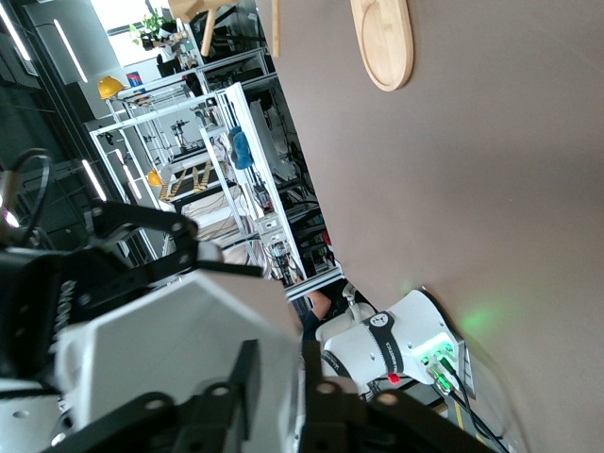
Point (164,373) or point (171,273), farther from camera?
=> point (171,273)
Point (318,31) or point (581,388), farther from camera?
=> point (318,31)
Point (403,266) or point (457,65), farther from camera?
=> point (403,266)
Determine whether point (60,353) is located at a distance greater than 0.09 meters from the camera.
=> yes
